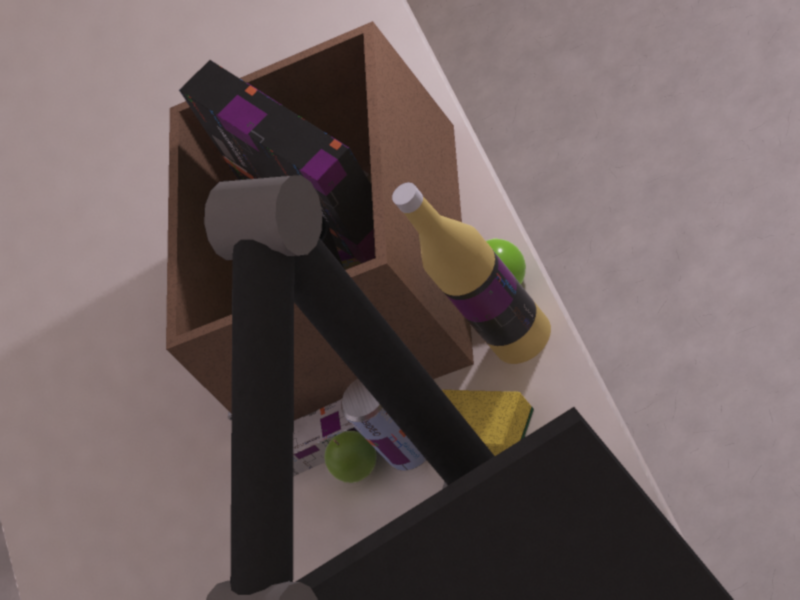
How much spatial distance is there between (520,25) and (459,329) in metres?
1.341

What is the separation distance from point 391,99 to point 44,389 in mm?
666

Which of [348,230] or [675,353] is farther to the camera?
[675,353]

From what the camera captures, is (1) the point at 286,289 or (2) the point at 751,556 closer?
(1) the point at 286,289

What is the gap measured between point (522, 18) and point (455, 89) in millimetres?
168

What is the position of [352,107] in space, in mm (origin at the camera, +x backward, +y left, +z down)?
(-3258, 61, -248)

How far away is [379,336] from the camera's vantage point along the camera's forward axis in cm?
257.1

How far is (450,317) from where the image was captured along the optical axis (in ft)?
9.969

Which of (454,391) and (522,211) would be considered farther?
(522,211)

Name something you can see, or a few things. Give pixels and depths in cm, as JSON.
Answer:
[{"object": "bottle", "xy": [476, 281], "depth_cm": 290.5}]

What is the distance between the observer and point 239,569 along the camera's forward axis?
2.389m

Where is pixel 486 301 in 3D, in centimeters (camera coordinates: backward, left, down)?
(-293.1, -10.0, 0.2)

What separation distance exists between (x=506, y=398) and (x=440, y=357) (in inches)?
5.13

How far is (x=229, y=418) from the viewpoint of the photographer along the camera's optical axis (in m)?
3.199

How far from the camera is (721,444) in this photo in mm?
3585

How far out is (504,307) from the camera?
2948 millimetres

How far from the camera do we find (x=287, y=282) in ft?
7.985

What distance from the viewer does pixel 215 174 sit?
3.286 m
